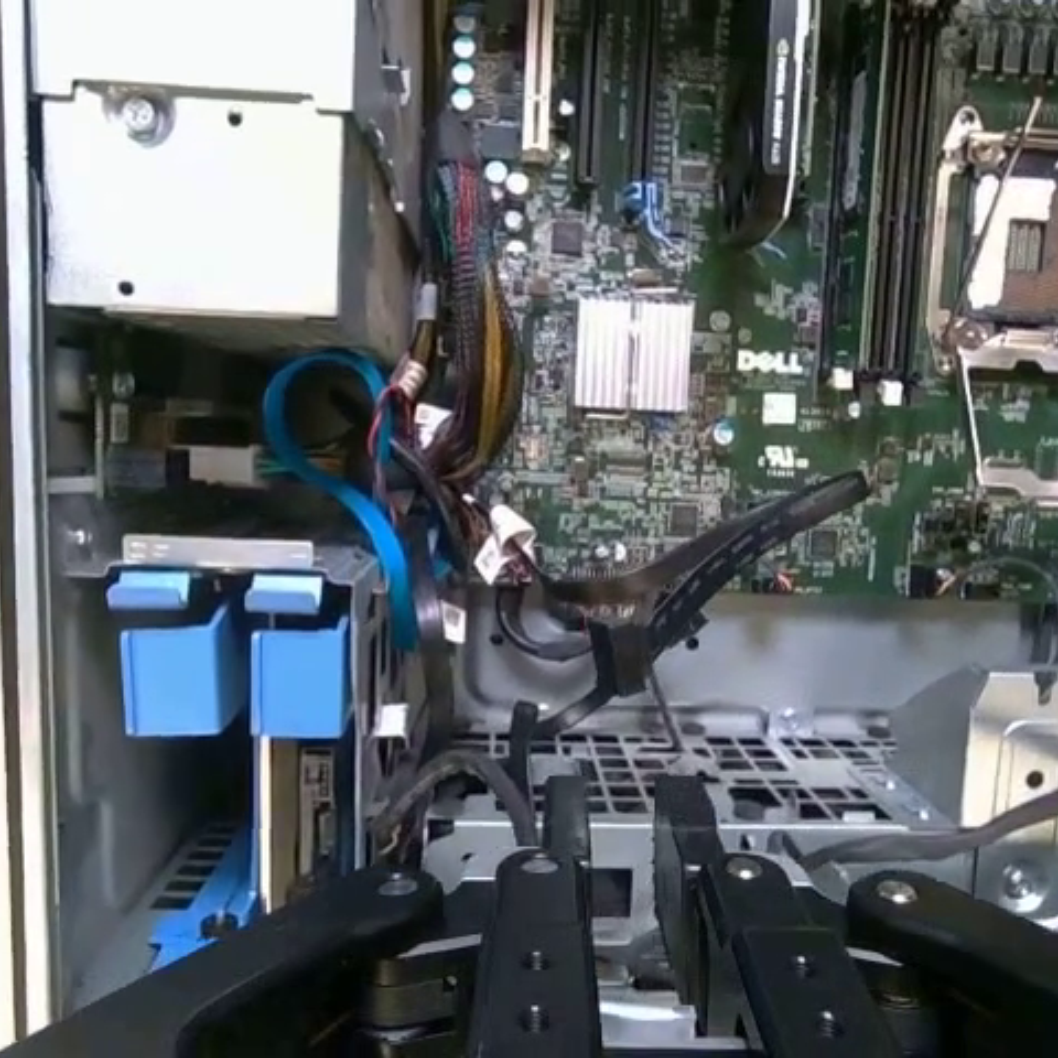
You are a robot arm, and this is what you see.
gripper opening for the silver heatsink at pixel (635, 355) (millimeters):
44
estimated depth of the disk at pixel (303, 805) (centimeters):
21.6
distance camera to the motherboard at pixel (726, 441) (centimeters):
33.6
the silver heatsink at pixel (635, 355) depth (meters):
0.328
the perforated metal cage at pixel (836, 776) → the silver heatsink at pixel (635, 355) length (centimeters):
17.4
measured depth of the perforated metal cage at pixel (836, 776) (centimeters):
32.4
